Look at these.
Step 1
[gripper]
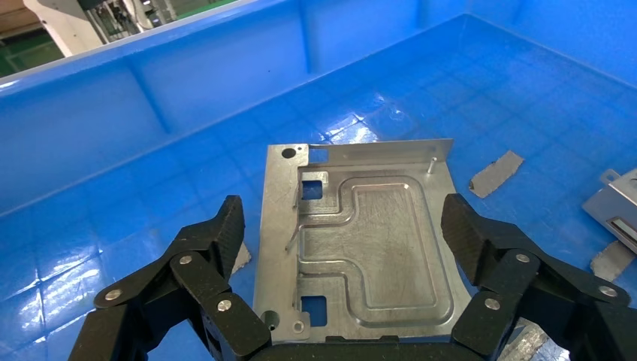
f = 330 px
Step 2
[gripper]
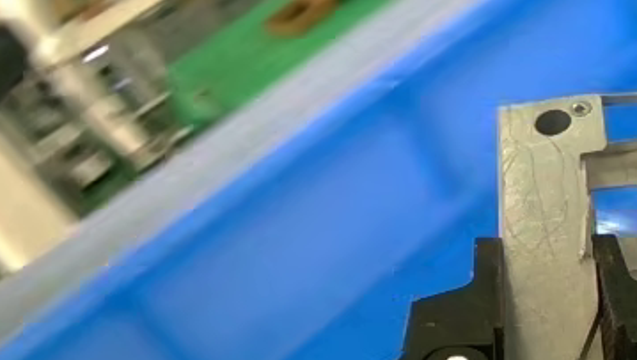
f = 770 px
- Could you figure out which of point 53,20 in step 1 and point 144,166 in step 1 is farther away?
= point 53,20 in step 1
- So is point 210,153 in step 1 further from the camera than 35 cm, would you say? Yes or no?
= no
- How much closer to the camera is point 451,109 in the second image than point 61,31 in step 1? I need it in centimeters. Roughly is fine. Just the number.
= 68
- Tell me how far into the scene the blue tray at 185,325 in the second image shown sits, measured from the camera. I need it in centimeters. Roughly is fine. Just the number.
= 26
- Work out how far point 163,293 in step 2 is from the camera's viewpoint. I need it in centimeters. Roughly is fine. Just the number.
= 26
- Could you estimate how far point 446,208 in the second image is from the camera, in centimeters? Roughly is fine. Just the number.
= 31
